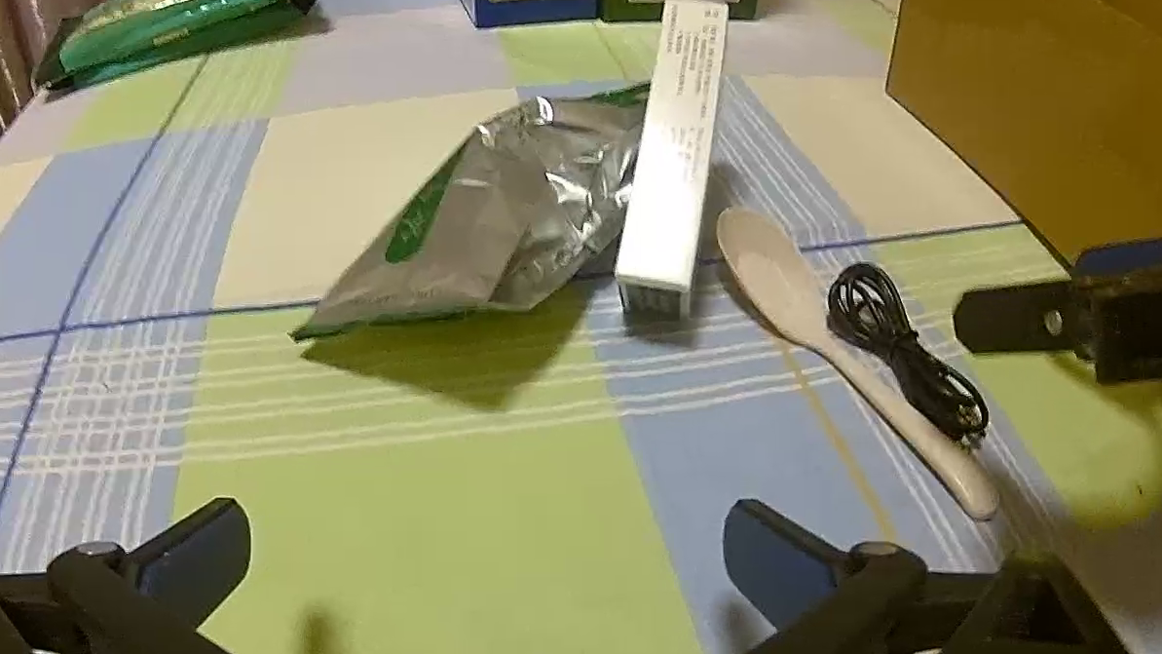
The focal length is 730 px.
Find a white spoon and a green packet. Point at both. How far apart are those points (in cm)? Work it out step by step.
White spoon: at (768, 263), depth: about 27.5 cm
Green packet: at (530, 197), depth: about 26.3 cm
Offset across the image: about 9.9 cm
Depth offset = 27.5 - 26.3 = 1.2 cm
Straight-line distance = sqrt(offset across the image^2 + depth offset^2) = sqrt(9.9^2 + 1.2^2) = 10.0 cm
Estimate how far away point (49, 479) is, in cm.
21.8
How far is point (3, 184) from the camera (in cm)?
37.0
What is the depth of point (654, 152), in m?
0.253
